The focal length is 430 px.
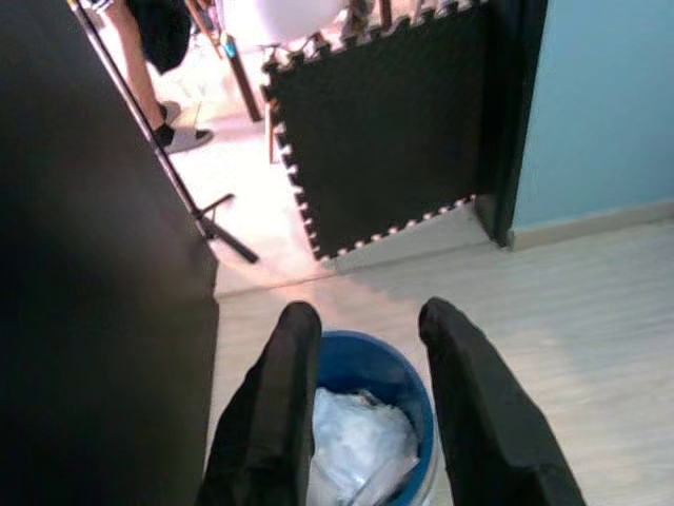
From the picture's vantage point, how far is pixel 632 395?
812 millimetres

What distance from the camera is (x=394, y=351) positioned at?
0.651m

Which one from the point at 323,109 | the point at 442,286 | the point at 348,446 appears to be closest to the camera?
the point at 348,446

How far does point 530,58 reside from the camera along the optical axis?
74.7cm

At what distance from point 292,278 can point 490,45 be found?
2.330ft

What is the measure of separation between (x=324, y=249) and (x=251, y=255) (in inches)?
8.66

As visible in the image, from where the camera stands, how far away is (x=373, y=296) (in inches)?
42.18

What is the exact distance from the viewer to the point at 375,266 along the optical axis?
44.57 inches

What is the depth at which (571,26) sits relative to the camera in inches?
27.91

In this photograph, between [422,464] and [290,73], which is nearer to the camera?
[422,464]

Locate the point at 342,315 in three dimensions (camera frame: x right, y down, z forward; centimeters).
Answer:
(0.9, 15.3, 104.8)

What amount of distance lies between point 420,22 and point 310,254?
63.6 centimetres

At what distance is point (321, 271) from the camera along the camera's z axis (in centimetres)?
115.3

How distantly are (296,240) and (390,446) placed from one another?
2.214 ft

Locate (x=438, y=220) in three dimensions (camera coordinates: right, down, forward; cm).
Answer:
(27.7, -8.9, 120.1)

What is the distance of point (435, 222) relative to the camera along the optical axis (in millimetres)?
1200

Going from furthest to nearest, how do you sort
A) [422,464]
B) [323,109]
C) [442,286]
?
[442,286], [323,109], [422,464]

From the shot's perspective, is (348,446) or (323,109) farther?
(323,109)

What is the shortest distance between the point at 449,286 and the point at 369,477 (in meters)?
0.507

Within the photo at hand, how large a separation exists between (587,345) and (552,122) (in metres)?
0.460

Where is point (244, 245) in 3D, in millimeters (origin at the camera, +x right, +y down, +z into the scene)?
(-276, -22, 1263)

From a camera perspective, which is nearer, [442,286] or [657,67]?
[657,67]

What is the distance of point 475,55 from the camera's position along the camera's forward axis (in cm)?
88.4
